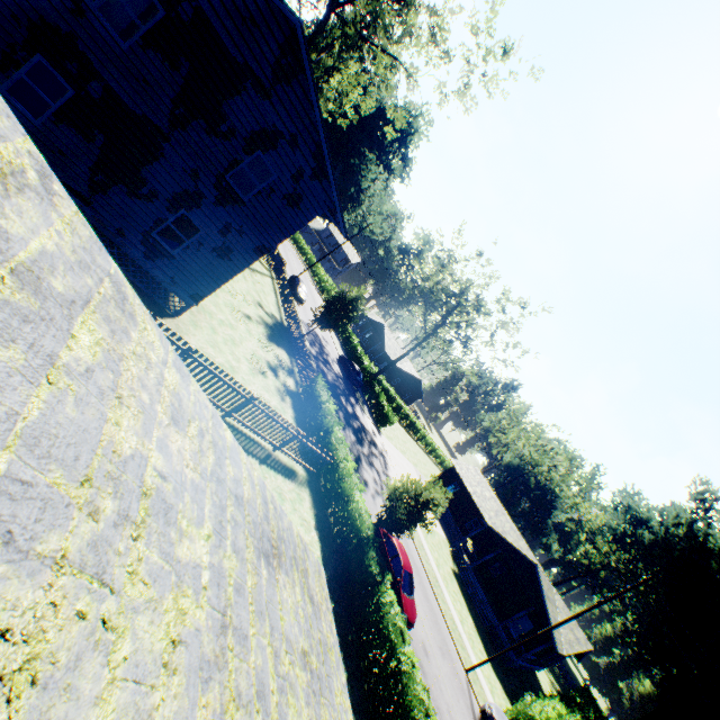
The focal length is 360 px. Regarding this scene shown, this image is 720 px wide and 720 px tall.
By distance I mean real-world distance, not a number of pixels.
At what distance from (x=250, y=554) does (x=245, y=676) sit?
85 centimetres

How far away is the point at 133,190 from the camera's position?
12438 mm

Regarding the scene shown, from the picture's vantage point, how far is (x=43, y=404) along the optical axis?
4.59 ft

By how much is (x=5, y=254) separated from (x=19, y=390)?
1.94ft

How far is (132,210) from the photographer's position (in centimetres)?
1279

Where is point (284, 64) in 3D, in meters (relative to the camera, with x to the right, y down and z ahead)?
(-2.44, -9.48, 11.56)

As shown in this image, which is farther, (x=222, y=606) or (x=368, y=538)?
(x=368, y=538)

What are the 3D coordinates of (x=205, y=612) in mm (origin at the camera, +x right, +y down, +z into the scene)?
(-874, 1426, 2033)

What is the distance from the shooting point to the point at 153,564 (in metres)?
1.73

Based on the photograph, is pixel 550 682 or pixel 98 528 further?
pixel 550 682

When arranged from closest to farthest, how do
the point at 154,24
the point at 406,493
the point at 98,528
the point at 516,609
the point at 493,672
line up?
1. the point at 98,528
2. the point at 154,24
3. the point at 406,493
4. the point at 493,672
5. the point at 516,609

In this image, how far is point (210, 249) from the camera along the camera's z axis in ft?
46.9

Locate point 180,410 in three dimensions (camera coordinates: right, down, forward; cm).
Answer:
(-129, 36, 259)

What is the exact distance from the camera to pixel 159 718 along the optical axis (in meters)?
1.45

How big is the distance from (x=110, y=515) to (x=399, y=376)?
63.7 meters

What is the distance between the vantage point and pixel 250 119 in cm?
1217

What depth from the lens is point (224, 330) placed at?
19.4 meters

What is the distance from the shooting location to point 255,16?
10.7 meters

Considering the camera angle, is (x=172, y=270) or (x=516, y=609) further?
(x=516, y=609)

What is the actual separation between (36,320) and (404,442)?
5192 centimetres

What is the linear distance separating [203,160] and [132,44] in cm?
322

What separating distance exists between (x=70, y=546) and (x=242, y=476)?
7.17 feet

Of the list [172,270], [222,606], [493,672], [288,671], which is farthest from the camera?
[493,672]
